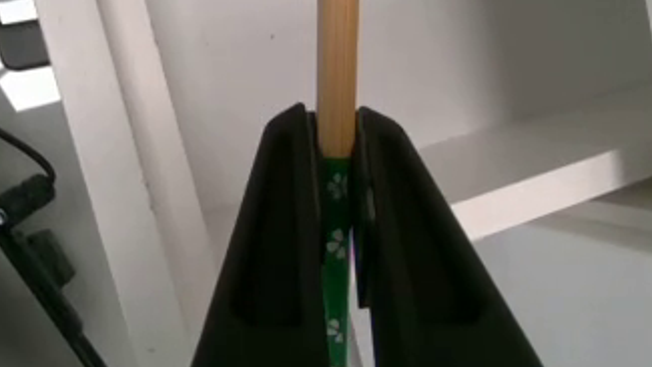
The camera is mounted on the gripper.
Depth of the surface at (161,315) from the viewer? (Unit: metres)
0.201m

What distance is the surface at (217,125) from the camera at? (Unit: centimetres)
34.8cm

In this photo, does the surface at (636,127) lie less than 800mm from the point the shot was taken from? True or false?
true

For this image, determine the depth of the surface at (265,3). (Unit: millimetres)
347mm

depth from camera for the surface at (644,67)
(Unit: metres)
0.417m

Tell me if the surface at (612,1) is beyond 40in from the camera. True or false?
false

